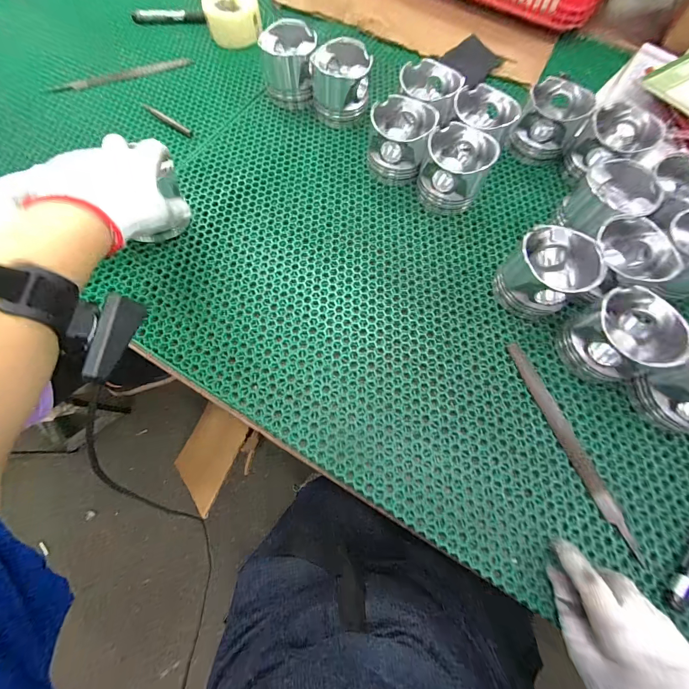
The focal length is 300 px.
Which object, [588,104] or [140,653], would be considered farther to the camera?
[140,653]

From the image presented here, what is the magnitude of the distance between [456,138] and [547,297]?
24.2cm

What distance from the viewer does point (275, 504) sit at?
846mm

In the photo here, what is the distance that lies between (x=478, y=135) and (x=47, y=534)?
1.36 meters

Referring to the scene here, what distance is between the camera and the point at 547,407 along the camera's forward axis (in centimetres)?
34.1

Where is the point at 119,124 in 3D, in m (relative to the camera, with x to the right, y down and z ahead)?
(-0.361, -0.354, 0.487)

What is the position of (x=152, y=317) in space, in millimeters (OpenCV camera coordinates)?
(-236, -33, 372)

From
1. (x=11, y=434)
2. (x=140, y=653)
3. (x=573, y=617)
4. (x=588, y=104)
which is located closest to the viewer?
(x=11, y=434)

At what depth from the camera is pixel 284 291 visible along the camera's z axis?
1.278 ft

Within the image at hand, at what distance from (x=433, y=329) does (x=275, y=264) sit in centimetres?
22.2

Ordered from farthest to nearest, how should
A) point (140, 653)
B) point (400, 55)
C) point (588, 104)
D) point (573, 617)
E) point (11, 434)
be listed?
point (140, 653)
point (400, 55)
point (588, 104)
point (573, 617)
point (11, 434)

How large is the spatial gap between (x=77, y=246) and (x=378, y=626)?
0.45 m

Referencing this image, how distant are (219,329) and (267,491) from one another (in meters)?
0.66

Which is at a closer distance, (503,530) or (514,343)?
(503,530)

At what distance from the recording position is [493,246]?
419mm

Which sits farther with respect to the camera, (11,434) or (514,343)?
(514,343)

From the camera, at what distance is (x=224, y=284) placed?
0.39 meters

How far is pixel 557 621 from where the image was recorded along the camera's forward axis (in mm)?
270

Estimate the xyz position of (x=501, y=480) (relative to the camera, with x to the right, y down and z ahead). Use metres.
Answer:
(0.165, 0.143, 0.318)

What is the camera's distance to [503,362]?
362mm

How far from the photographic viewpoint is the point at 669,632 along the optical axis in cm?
23.8

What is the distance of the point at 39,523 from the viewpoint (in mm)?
837

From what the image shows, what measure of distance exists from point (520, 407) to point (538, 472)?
6.9 cm
